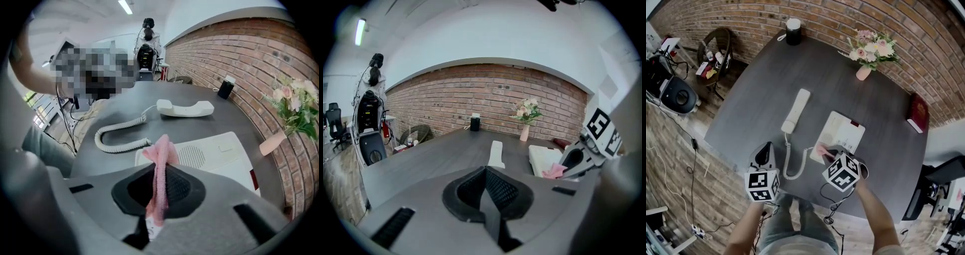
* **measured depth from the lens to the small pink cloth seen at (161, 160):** 10 cm.
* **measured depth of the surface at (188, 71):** 107 cm.
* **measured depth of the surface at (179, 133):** 20 cm.
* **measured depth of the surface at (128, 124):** 20 cm.
